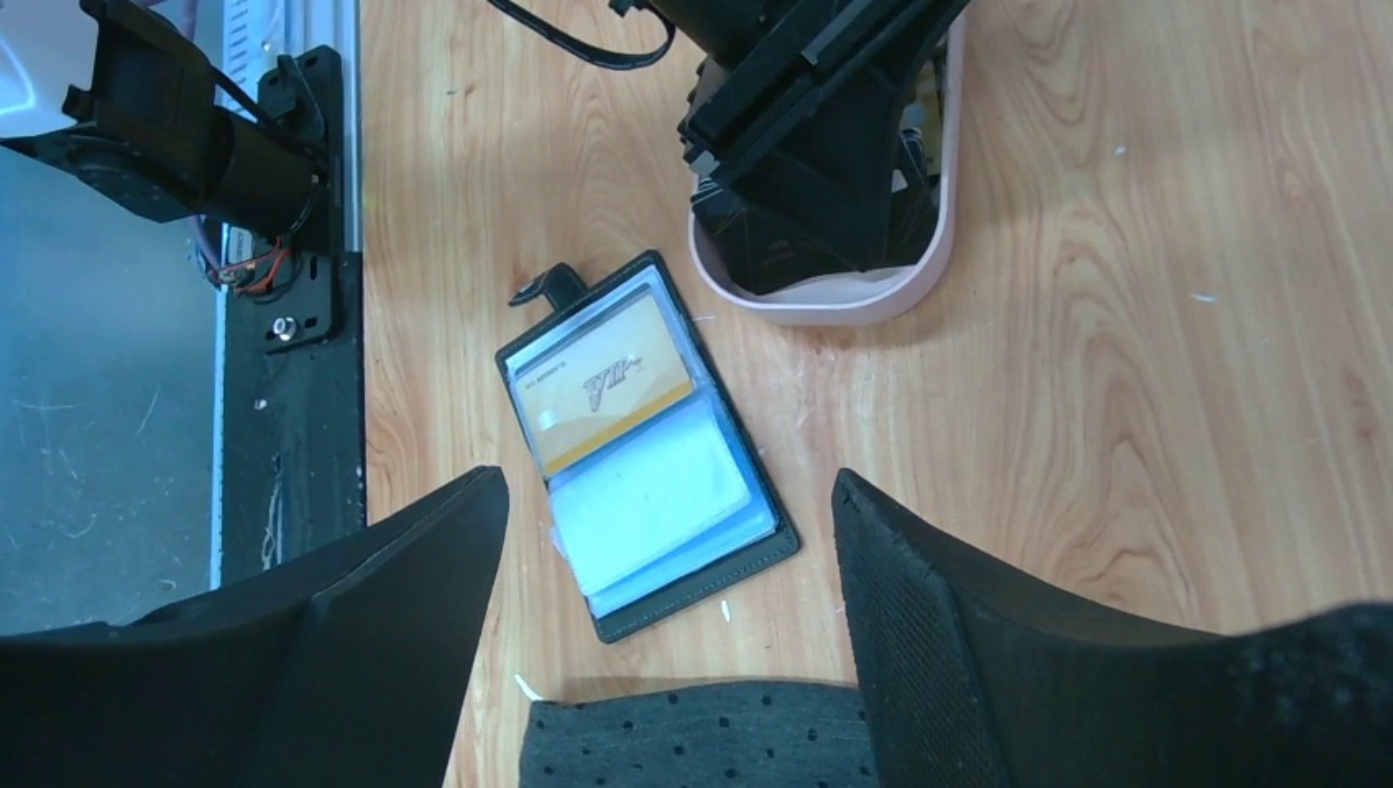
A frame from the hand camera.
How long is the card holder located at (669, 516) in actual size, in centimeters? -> 16.7 cm.
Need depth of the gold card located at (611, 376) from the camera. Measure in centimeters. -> 33.3 cm.
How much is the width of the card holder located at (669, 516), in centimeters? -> 9.6 cm.
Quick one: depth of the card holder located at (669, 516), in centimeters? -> 30.2 cm.
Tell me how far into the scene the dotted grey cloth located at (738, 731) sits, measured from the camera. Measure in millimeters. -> 293 mm.
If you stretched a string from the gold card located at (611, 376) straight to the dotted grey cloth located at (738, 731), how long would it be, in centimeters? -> 16.4 cm.
